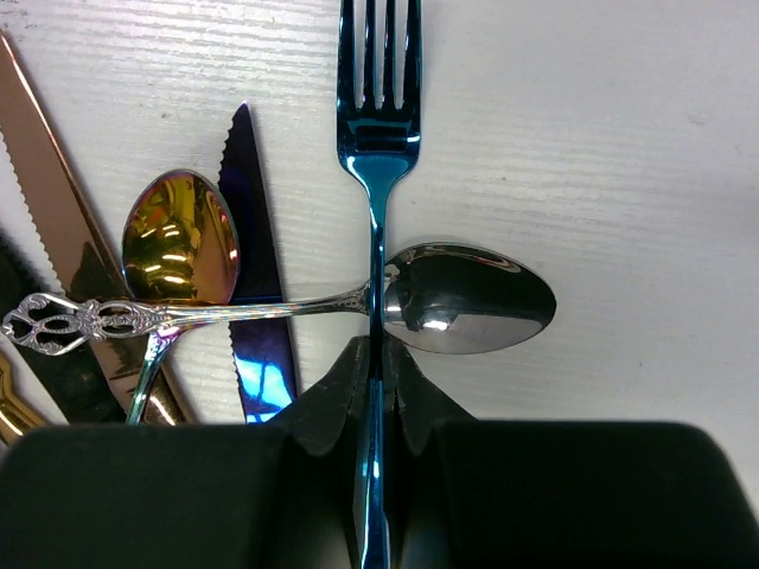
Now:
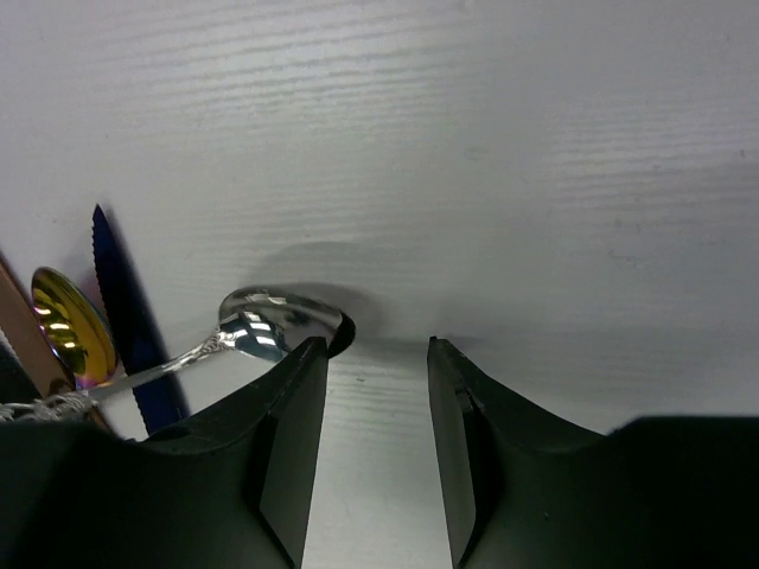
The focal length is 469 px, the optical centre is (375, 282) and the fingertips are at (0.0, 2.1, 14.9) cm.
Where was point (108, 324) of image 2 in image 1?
[238, 244]
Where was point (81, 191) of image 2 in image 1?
[215, 86]
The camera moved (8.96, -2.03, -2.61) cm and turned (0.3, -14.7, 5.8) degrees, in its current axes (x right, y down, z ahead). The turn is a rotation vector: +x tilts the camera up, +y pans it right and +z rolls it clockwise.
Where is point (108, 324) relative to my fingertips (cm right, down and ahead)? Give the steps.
Match in image 1: (238, 244)
Lens distortion: small
Corrected for the turn = (238, 244) rotated by (-0.3, 14.7, -5.8) degrees = (359, 255)
Shift in x = 359 - 108 = 251 px
Pixels from centre = 359 - 375 = -16 px
Depth = (focal length * move right - pixels from centre * move ahead) / shift = (469 * 8.96 - (-16) * (-2.61)) / 251 = (4202.24 - 41.76) / 251 = 4160.48 / 251 = 16.6 cm
Right of the camera: about -9.6 cm
Down from the camera: about 1.5 cm
From the fingertips = (right, down, depth) - fingertips = (-9.6, 1.5, 16.6) - (0.0, 2.1, 14.9) = (-9.6, -0.6, 1.7) cm
Between the fingers? no
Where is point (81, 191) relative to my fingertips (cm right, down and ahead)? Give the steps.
Match in image 1: (215, 86)
Lens distortion: small
Corrected for the turn = (215, 86) rotated by (-0.3, 14.7, -5.8) degrees = (324, 110)
Shift in x = 324 - 81 = 243 px
Pixels from centre = 324 - 375 = -51 px
Depth = (focal length * move right - pixels from centre * move ahead) / shift = (469 * 8.96 - (-51) * (-2.61)) / 243 = (4202.24 - 133.11) / 243 = 4069.13 / 243 = 16.7 cm
Right of the camera = (x - centre x) * depth / focal length = (81 - 375) * 16.7 / 469 = -10.5 cm
Down from the camera = (y - centre y) * depth / focal length = (191 - 282) * 16.7 / 469 = -3.2 cm
From the fingertips = (right, down, depth) - fingertips = (-10.5, -3.2, 16.7) - (0.0, 2.1, 14.9) = (-10.5, -5.3, 1.8) cm
Between the fingers? no
